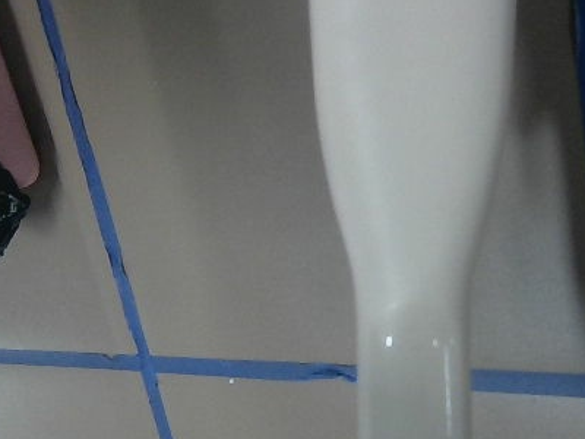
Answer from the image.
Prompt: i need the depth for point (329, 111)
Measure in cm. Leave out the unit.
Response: 12.7

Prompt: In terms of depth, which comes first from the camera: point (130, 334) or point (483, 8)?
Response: point (483, 8)

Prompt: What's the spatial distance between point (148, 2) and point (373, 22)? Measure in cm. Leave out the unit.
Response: 20.0

